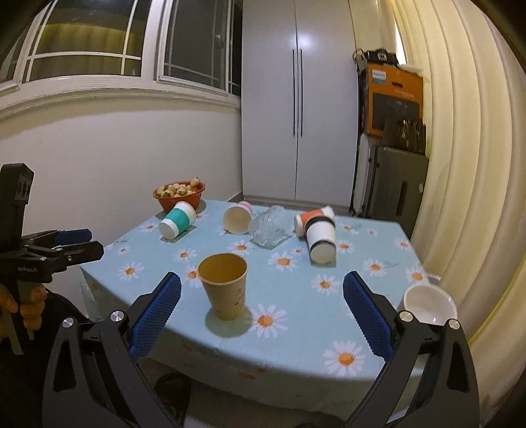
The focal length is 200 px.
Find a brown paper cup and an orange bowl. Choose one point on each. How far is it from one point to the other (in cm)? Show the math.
Brown paper cup: pixel (222, 274), depth ≈ 29.6 cm
Orange bowl: pixel (167, 202), depth ≈ 58.6 cm
Difference in the image plane ≈ 27.0 cm
Depth difference = 58.6 - 29.6 = 29.0 cm
Distance = sqrt(difference in the image plane^2 + depth difference^2) = sqrt(27.0^2 + 29.0^2) = 39.6 cm
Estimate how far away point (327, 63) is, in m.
1.220
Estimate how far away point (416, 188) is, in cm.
96.8
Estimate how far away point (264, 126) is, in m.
1.630
